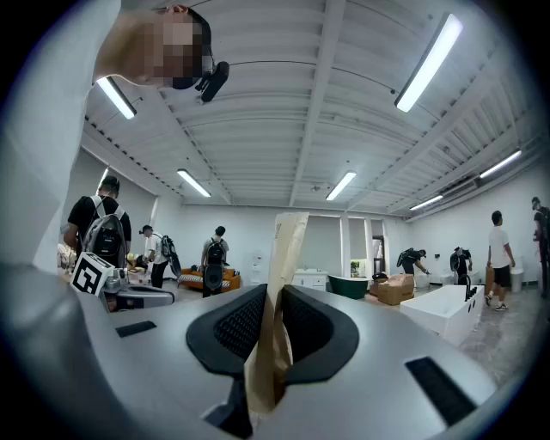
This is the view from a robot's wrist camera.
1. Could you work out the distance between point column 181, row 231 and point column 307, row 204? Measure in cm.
About 425.4 centimeters apart.
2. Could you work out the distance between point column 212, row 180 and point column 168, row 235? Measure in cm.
About 251.0 centimeters apart.
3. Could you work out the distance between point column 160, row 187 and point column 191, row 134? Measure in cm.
About 249.3 centimeters apart.
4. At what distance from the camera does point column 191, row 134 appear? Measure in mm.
Around 1630 millimeters.
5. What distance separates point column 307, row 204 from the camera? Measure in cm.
393.2 centimeters from the camera.
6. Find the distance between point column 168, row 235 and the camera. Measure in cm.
It's 346.6 centimeters away.
